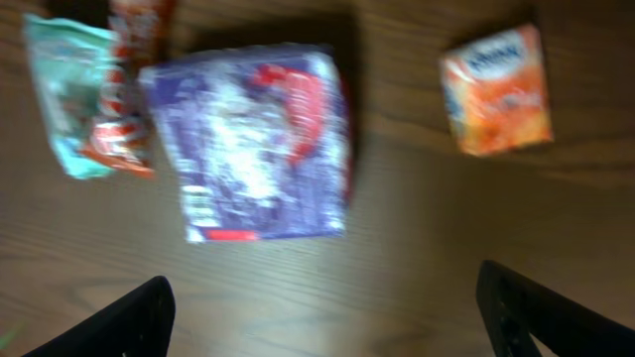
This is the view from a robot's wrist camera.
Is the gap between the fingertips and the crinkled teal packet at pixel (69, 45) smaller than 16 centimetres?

no

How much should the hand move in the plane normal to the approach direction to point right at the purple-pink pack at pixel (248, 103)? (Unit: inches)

You'd move 1.6 inches to the left and 1.3 inches up.

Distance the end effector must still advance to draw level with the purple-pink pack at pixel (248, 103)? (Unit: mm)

It's 118 millimetres.

